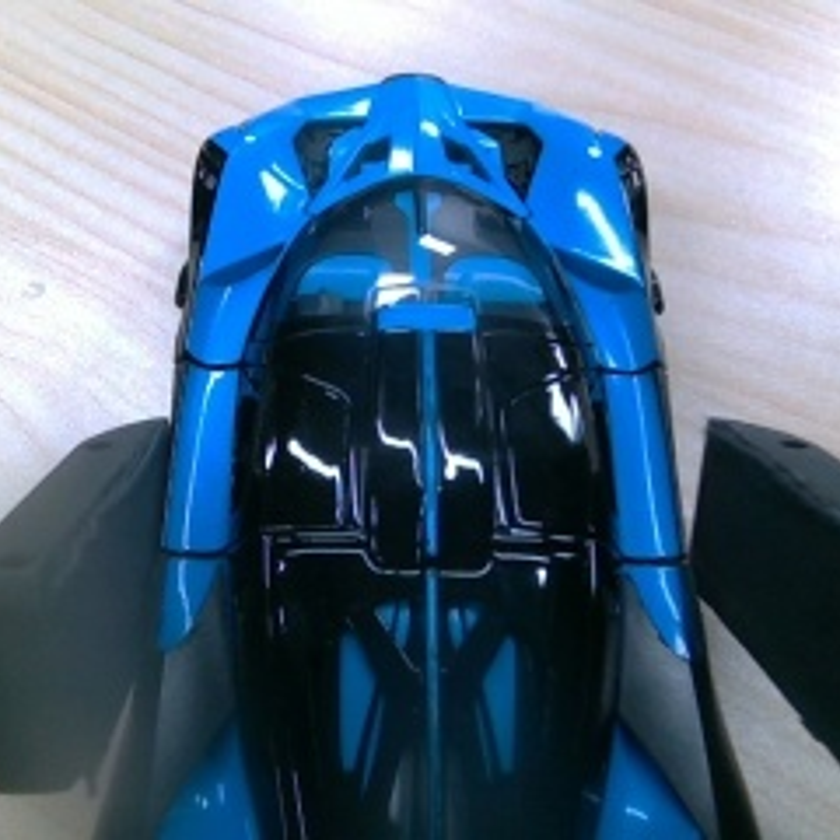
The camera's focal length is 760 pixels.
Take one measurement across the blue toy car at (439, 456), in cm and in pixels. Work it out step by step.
Real span ≈ 5.3 cm
Edges: (173, 456), (670, 456)
Span in pixels = 670 - 173 = 497 px
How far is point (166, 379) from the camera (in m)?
0.126
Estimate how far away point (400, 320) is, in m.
0.079
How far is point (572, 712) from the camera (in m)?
0.070
